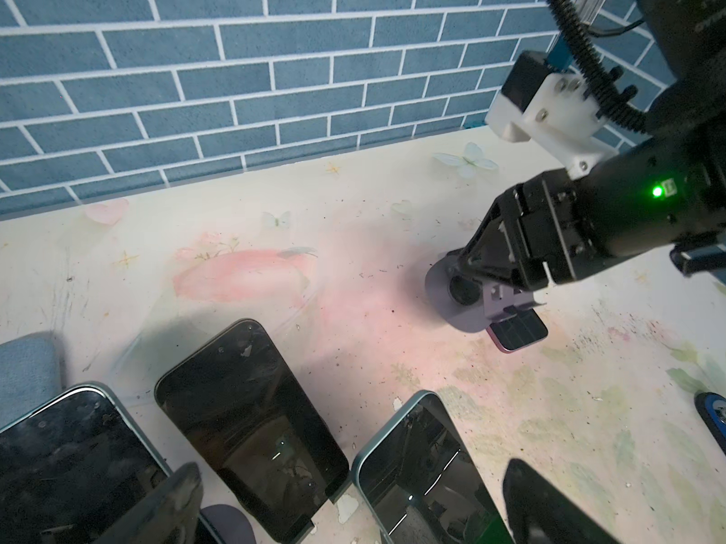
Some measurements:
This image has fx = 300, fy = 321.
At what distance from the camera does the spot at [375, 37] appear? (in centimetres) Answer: 48.6 centimetres.
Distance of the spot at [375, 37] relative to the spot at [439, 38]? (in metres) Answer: 0.118 metres.
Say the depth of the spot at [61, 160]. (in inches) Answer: 16.0 inches.
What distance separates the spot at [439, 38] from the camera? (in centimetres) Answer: 53.3 centimetres.
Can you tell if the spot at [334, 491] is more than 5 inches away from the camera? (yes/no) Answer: Yes.
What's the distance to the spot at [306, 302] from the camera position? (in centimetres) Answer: 37.2 centimetres.
